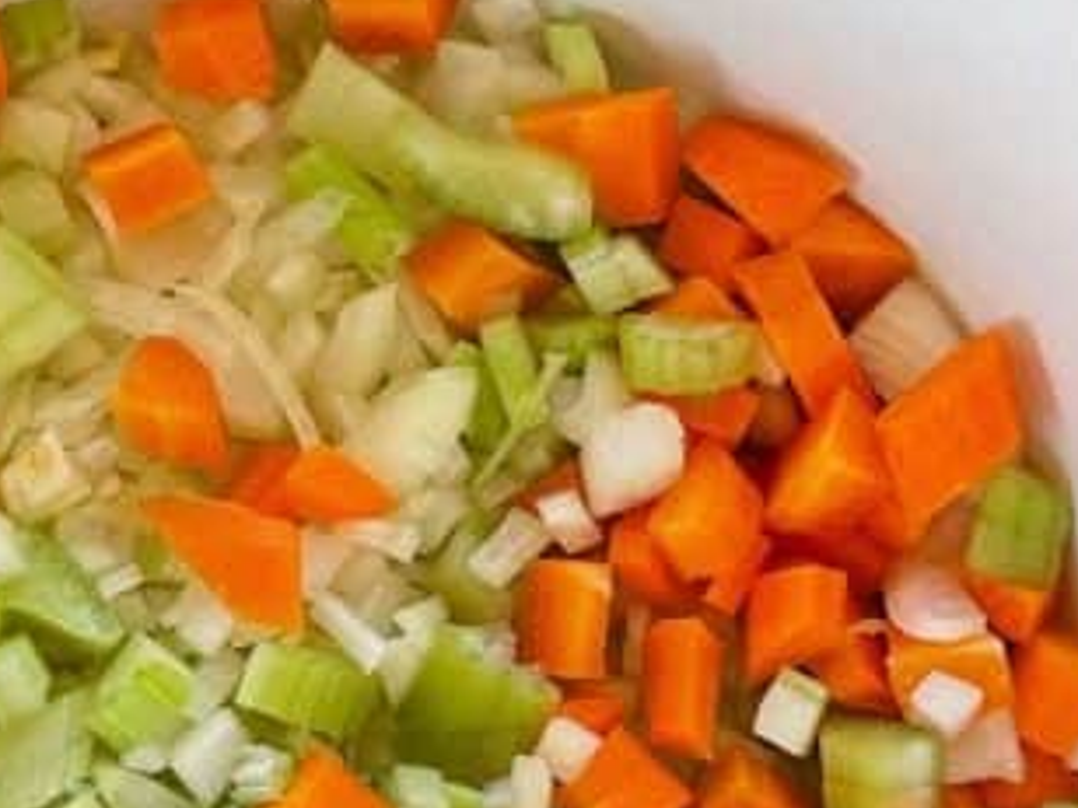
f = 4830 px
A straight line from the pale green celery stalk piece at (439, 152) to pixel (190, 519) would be 2.3 inches long.
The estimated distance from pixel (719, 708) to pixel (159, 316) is 3.5 inches.
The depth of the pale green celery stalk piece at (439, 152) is 24.5 inches.
